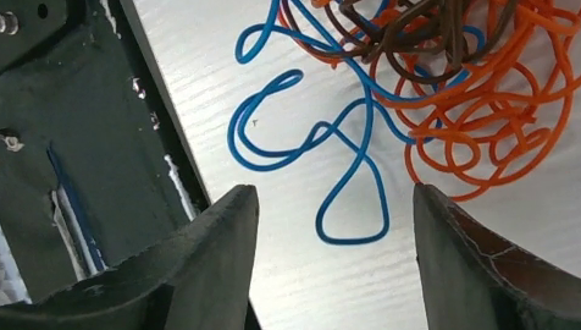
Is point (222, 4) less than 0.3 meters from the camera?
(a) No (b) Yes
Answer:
b
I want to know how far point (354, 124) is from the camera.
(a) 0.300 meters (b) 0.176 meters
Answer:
b
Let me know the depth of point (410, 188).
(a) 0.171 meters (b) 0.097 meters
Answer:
a
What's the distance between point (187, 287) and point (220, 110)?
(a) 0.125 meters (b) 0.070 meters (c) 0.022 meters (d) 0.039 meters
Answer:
a
